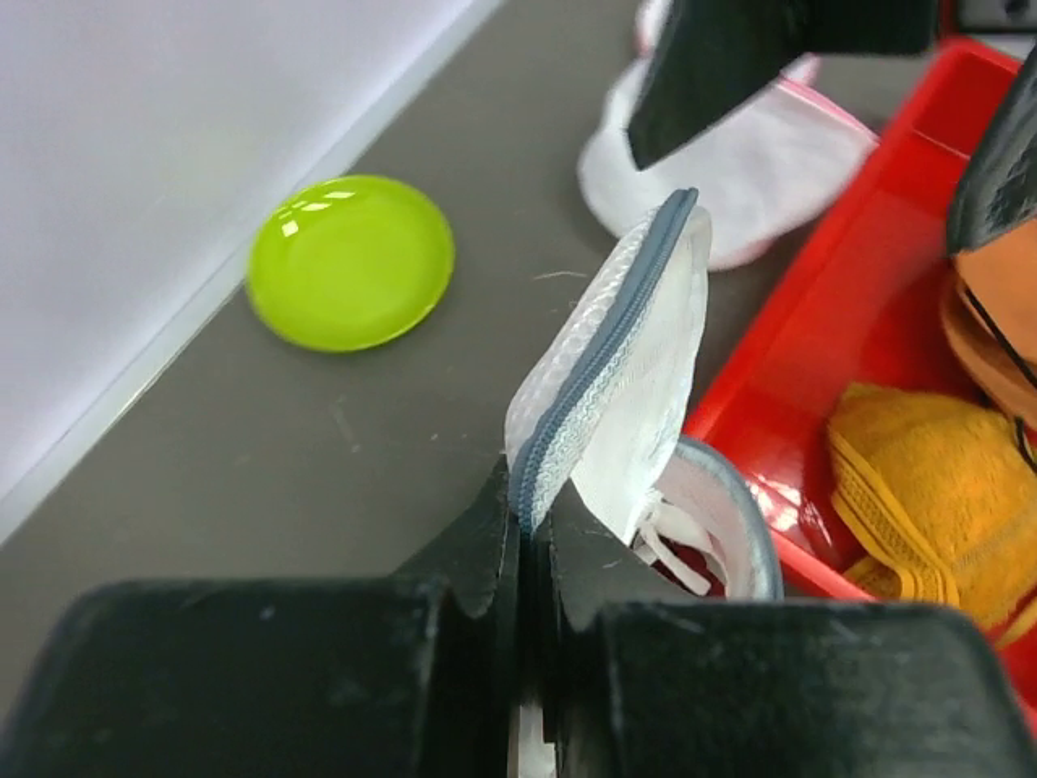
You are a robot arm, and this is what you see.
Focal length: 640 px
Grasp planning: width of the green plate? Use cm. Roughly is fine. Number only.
15
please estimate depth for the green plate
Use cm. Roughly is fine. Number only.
48
